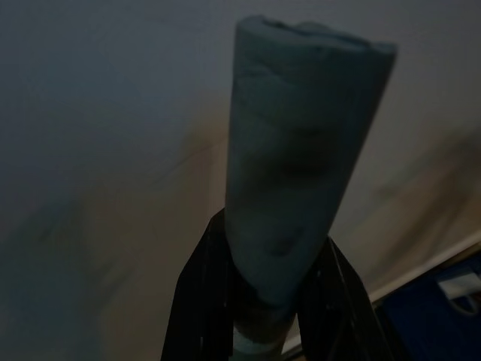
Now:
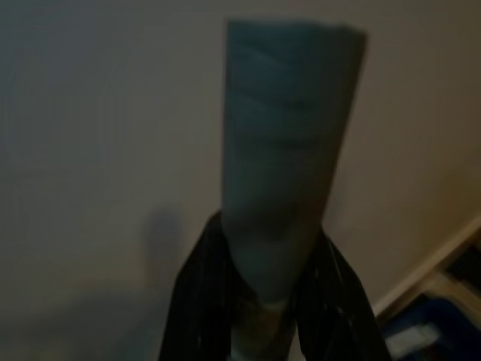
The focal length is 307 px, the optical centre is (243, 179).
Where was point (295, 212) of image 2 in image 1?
on the gripper
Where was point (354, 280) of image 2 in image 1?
on the gripper
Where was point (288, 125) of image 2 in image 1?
moved
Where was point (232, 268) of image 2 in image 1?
on the gripper
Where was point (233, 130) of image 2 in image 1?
on the gripper
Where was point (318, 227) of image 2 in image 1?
on the gripper
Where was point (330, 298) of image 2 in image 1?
on the gripper
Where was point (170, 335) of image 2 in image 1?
on the gripper
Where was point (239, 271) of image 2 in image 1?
on the gripper
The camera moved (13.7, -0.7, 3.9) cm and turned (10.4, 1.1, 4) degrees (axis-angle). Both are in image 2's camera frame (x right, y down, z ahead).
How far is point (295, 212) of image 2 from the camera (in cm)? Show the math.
Same point in image 1: it moves with the camera, so can't triangulate
Estimated depth ~ 6.3 cm
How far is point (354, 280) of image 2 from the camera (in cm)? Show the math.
Same point in image 1: it moves with the camera, so can't triangulate
Estimated depth ~ 6.9 cm
